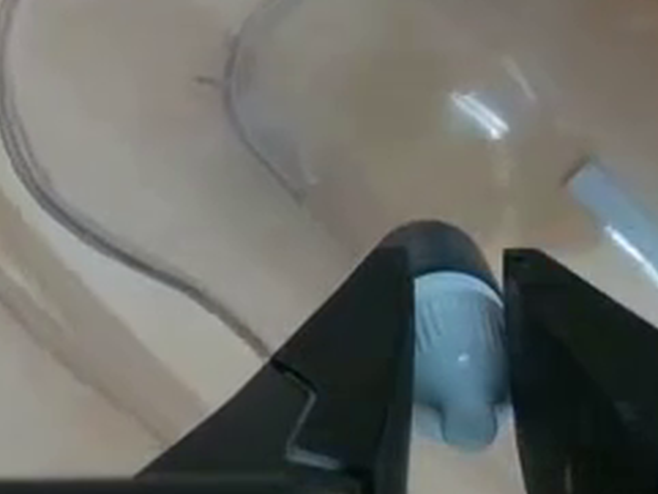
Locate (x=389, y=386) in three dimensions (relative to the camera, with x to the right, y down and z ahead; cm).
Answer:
(0.5, 1.1, 7.2)

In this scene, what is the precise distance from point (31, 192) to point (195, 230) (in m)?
0.045

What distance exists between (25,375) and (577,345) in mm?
199

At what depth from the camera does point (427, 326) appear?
10.7 cm

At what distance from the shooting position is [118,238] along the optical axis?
242 millimetres

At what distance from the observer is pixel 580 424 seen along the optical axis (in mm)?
81

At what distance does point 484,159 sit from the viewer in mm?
233

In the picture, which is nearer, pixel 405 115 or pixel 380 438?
pixel 380 438

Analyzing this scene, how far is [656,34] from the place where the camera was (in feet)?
0.737

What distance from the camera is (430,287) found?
109 millimetres

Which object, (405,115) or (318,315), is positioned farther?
(405,115)

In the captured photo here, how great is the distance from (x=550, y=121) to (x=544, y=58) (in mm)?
17

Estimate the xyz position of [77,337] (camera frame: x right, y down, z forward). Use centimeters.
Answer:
(-6.7, 2.3, 24.7)

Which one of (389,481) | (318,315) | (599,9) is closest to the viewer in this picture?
(389,481)

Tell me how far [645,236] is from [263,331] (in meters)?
0.105

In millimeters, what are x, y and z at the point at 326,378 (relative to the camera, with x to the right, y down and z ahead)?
(0, 10, 74)

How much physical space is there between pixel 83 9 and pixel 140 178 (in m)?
0.047

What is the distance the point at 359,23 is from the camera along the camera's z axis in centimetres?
22.9

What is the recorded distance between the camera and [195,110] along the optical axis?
0.772 ft

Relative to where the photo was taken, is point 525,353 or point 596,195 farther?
point 596,195

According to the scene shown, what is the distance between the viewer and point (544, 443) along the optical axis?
9.2cm

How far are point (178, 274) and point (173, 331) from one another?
0.051 feet

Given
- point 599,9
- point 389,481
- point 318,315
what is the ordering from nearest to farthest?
point 389,481
point 318,315
point 599,9
